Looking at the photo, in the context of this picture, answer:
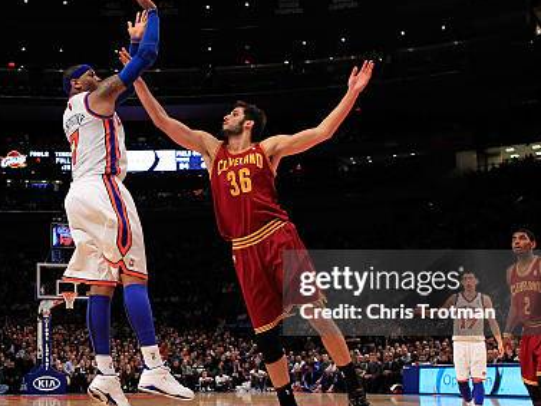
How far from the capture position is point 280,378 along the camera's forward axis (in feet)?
25.1

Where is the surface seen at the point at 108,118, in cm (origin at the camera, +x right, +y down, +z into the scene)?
(-121, -63, 682)

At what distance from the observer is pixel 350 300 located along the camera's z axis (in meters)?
33.6

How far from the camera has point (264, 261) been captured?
7399 mm

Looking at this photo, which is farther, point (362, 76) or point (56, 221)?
point (56, 221)

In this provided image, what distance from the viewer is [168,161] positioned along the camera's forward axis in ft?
126

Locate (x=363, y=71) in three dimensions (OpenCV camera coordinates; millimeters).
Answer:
(758, -1077, 7616)

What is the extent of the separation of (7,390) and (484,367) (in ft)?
55.4

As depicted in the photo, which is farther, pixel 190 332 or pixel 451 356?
pixel 190 332

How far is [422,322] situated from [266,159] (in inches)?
935

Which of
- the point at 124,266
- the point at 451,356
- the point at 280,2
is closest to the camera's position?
the point at 124,266

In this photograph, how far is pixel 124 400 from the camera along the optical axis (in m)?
6.63

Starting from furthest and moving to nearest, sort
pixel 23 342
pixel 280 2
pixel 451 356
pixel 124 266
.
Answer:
pixel 280 2 → pixel 23 342 → pixel 451 356 → pixel 124 266

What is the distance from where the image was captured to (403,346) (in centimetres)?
2683

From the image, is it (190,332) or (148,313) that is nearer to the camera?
(148,313)

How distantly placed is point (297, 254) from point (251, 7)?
1282 inches

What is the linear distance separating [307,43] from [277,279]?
33.2 m

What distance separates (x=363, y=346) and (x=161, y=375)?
915 inches

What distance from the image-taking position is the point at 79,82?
6976mm

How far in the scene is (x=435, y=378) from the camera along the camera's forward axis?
24.3 metres

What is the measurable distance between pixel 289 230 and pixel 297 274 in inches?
14.6

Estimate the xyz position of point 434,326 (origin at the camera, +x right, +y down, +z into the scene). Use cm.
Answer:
(516, 390, 2976)

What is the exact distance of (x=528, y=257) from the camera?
11.1m
